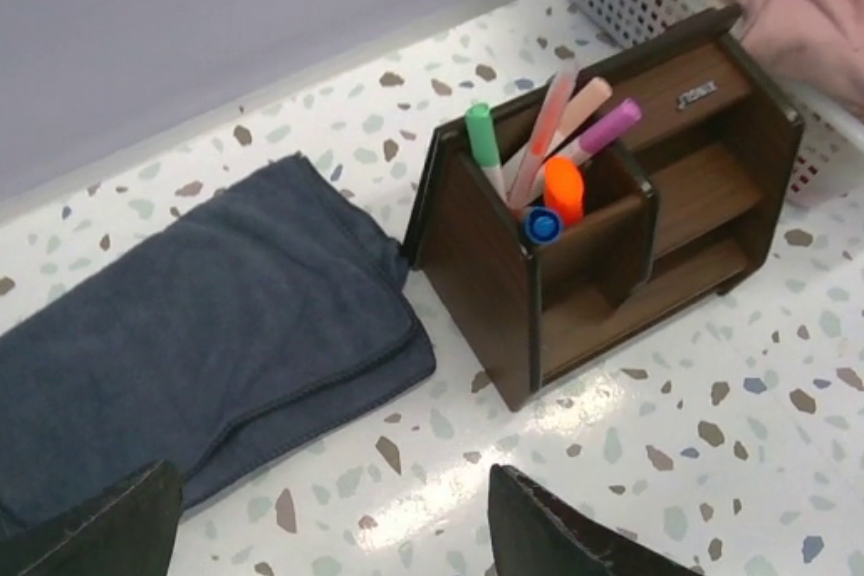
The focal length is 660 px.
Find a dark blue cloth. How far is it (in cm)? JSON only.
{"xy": [254, 326], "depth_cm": 43.2}
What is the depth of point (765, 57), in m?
0.382
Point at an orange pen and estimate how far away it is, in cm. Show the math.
Pixel: (564, 183)
Edges: (563, 157), (563, 220)
Size in the image = 220 - 157 = 63 px
Actual size ≈ 3.1 cm
Distance from the camera = focal length * actual size / size in the image = 660 * 3.1 / 63 = 32.5 cm
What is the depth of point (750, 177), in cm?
39.1
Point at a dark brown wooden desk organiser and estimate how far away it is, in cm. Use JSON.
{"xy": [683, 200], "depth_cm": 38.6}
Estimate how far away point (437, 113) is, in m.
0.515
